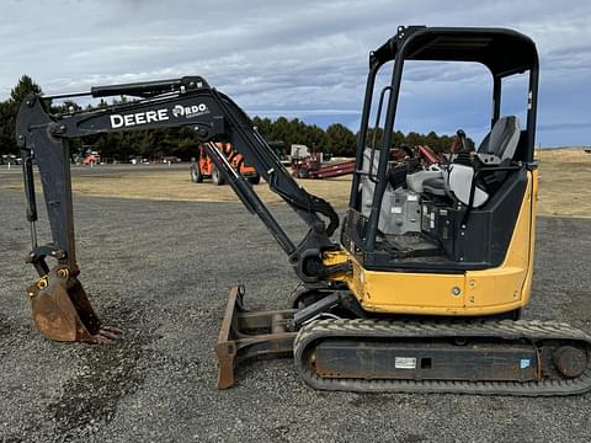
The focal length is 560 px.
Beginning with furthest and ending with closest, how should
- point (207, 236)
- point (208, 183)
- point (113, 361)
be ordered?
point (208, 183)
point (207, 236)
point (113, 361)

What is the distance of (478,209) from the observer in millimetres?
4795

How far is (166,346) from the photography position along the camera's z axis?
580cm

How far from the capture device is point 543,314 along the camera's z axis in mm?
7068

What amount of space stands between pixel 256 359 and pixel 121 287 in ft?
11.6

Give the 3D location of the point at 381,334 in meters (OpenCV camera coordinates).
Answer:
(0.70, 0.93, 4.68)

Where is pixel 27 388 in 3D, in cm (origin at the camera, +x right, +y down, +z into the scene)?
(-230, 143, 480)

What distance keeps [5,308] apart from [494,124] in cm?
621

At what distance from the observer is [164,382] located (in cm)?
494

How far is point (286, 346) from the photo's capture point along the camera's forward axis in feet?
16.8

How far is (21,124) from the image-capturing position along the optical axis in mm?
5514

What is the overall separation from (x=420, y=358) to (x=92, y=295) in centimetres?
490

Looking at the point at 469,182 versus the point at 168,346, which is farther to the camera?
the point at 168,346

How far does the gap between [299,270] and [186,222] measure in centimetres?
953

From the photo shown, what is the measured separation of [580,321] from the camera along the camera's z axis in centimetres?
681

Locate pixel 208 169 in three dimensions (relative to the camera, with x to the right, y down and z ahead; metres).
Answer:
(-4.64, -2.80, 29.77)

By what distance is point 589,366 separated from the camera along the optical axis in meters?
4.80

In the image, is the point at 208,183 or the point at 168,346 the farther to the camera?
the point at 208,183

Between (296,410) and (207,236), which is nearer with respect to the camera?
(296,410)

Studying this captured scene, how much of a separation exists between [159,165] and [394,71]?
60772mm

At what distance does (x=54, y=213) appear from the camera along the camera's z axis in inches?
221

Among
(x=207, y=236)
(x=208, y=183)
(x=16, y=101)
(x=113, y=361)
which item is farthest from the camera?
(x=16, y=101)

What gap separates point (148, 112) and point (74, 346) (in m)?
2.53
